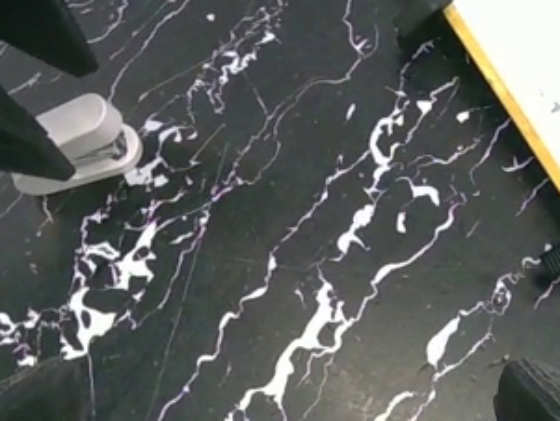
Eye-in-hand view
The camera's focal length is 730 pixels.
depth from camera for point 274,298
~36.3 cm
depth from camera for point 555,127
~34.2 cm
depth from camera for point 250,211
~38.4 cm
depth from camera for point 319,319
~35.6 cm
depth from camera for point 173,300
~37.1 cm
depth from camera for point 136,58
~43.1 cm
